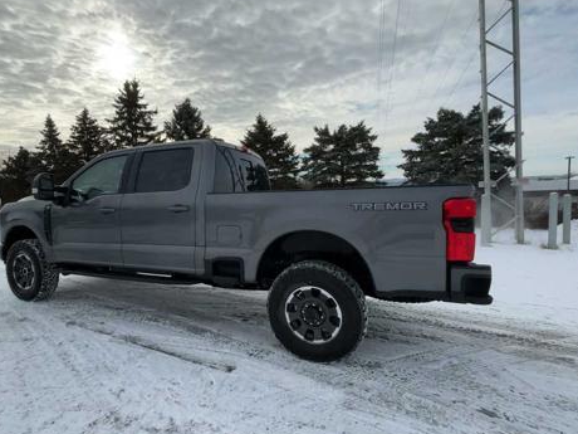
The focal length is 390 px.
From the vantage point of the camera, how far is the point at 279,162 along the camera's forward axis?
30.0m

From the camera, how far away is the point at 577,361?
149 inches

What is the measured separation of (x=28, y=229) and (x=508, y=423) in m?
6.03

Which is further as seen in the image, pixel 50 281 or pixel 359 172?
pixel 359 172

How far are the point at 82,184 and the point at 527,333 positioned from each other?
5.63 meters

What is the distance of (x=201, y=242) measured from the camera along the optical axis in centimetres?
404

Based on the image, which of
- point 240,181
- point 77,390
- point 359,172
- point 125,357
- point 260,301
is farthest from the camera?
point 359,172

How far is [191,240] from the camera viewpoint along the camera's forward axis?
4.09m

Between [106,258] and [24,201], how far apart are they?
190cm

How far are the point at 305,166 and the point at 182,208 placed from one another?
25.2 metres

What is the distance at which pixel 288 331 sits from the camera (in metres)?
3.52

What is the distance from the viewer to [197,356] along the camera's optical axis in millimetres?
3472

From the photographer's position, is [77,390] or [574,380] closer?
[77,390]

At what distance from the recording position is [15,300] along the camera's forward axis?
5225 mm

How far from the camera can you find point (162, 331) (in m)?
4.10

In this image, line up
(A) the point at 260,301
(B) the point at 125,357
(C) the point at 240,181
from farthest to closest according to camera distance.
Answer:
1. (A) the point at 260,301
2. (C) the point at 240,181
3. (B) the point at 125,357

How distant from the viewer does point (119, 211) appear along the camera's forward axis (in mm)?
4506

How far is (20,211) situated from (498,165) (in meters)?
20.2

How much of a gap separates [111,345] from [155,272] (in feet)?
3.13

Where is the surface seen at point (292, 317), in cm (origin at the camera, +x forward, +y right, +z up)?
(355, 2, -92)

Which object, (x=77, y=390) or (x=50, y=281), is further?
(x=50, y=281)

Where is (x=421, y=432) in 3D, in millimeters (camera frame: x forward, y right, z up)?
(2573, 840, -1378)

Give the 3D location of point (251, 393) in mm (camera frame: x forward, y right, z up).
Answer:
(2891, -284, -1319)
